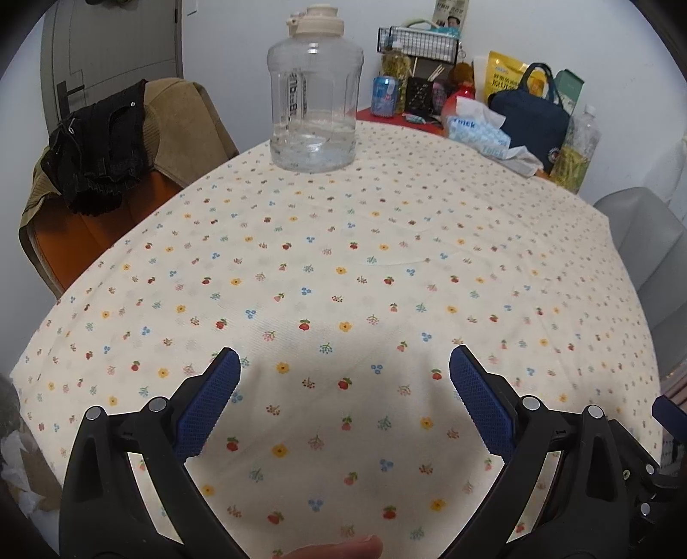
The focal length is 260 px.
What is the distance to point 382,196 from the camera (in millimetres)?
288

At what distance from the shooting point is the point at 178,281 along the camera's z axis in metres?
0.184

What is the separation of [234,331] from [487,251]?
235mm

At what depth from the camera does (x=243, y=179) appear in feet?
0.980

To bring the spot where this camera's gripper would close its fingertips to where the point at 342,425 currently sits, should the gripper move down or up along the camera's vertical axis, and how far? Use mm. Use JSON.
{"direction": "down", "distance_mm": 45}

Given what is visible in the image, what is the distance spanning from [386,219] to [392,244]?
0.036 meters

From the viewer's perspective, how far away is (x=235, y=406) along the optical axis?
126 millimetres

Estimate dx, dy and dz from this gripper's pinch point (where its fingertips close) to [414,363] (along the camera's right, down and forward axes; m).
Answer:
(0.044, 0.020, 0.022)

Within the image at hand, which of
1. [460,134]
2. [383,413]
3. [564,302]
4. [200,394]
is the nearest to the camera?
[200,394]

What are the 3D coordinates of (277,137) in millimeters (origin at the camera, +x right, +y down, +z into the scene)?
(-84, -176, 299)

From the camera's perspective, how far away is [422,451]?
0.377 ft

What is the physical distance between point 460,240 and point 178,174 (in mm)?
466

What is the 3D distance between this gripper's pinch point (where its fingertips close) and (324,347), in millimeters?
31

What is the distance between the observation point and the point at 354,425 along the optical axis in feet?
0.410

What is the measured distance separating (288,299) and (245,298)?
0.031 metres

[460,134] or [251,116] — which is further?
[251,116]

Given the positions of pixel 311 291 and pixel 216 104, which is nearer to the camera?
pixel 311 291

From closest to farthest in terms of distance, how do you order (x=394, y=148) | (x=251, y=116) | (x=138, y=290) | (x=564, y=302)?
(x=138, y=290), (x=564, y=302), (x=394, y=148), (x=251, y=116)

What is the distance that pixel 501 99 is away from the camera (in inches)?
18.16

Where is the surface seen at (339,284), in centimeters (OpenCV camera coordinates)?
(-0.3, 0.7, 19.3)

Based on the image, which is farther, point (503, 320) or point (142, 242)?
point (142, 242)

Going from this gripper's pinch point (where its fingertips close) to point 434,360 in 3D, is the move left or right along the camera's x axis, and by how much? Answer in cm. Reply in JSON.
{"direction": "right", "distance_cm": 5.8}

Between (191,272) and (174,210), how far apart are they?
107 millimetres

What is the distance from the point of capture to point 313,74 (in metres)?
0.234

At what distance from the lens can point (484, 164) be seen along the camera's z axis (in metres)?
0.417

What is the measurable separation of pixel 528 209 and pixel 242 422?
42.4 cm

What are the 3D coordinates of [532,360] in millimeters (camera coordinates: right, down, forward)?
(141, 64, 153)
